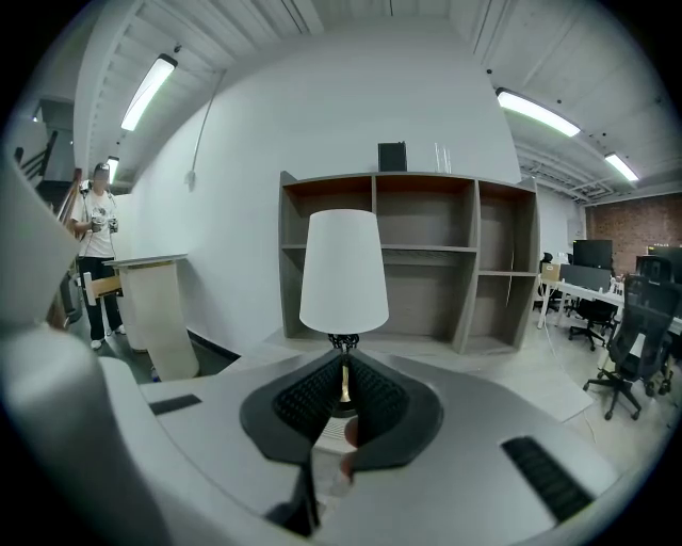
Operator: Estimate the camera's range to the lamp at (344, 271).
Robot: 214 mm.
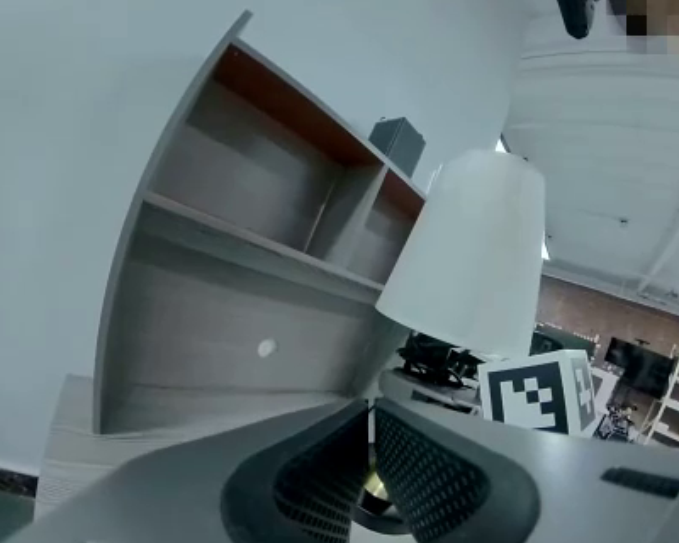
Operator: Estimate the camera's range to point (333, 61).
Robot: 460 mm.
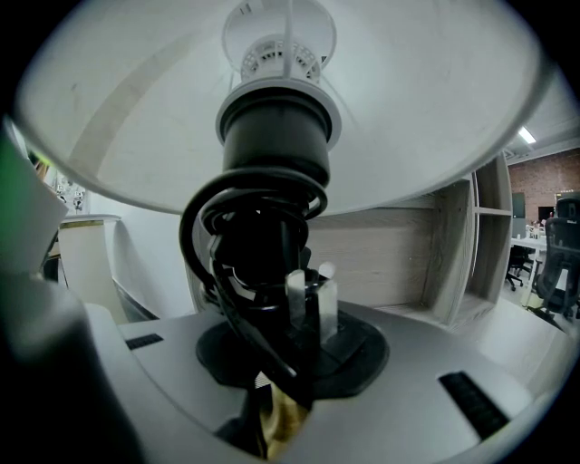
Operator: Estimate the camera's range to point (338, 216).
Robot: 334 mm.
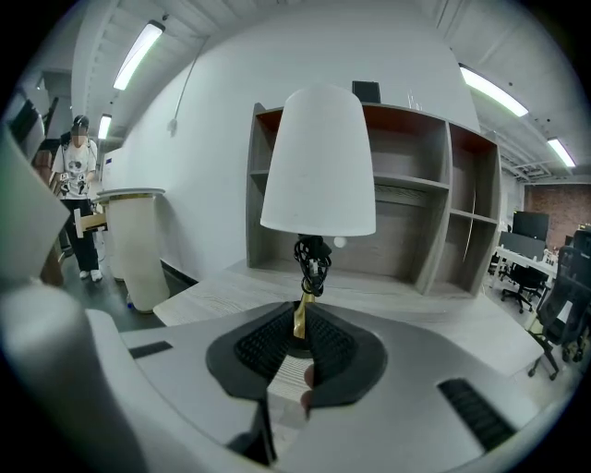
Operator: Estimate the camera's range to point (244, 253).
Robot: 680 mm.
